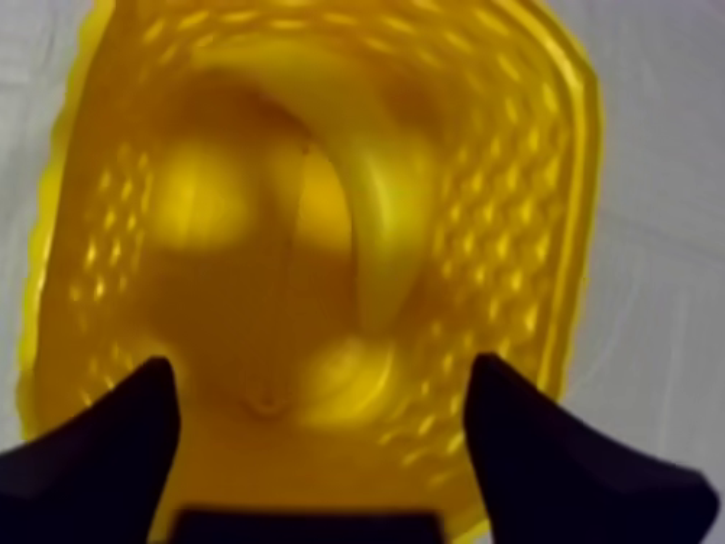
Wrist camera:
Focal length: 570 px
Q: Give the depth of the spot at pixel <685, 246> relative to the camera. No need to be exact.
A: 33 cm.
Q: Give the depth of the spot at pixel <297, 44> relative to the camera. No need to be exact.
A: 23 cm.
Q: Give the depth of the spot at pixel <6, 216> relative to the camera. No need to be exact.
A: 23 cm.
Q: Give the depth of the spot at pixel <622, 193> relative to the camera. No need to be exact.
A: 31 cm.
